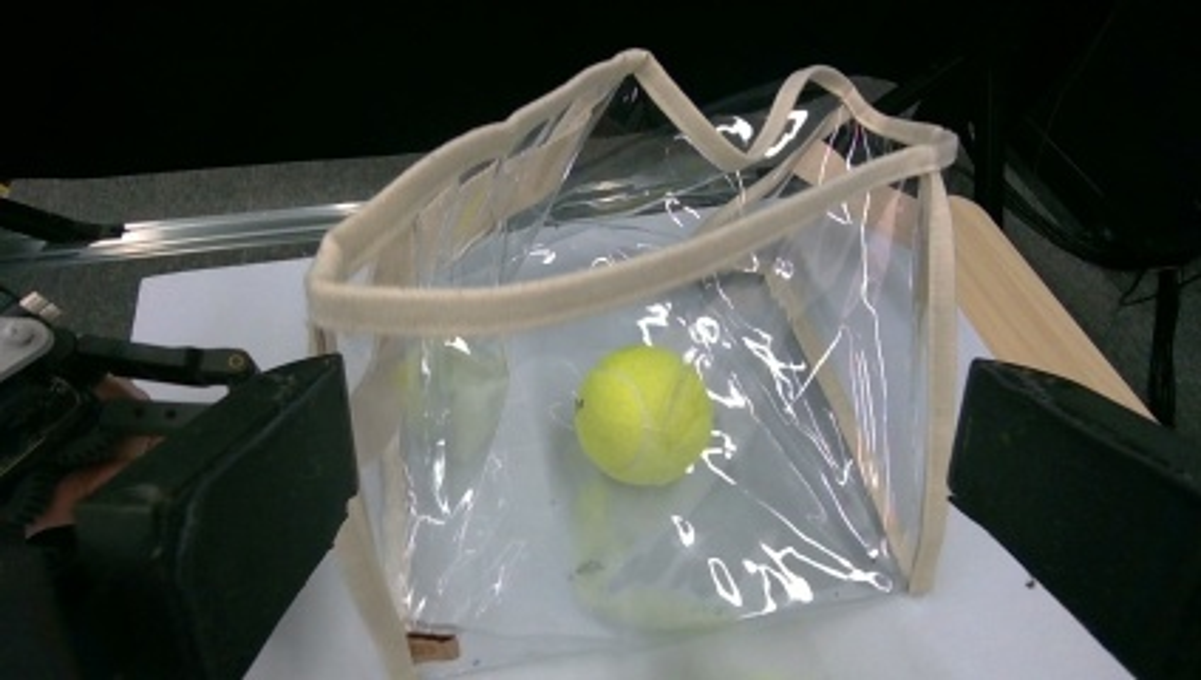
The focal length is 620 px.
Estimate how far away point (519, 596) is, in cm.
28.5
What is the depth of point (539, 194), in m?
0.258
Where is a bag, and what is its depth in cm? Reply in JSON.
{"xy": [791, 468], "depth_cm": 32.9}
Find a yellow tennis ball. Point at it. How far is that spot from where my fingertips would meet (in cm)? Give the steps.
Where the fingertips would meet: at (648, 375), depth ≈ 11.2 cm
Yellow tennis ball: at (644, 415), depth ≈ 27.4 cm
Forward = object depth − fingertip depth = 27.4 − 11.2 = 16.2 cm
Right of the fingertips ≈ 1.1 cm
Down from the fingertips ≈ 2.7 cm
Total distance = √(forward² + right² + down²) = √(16.2² + 1.1² + 2.7²) = 16.5 cm
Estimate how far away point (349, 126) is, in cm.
122.8
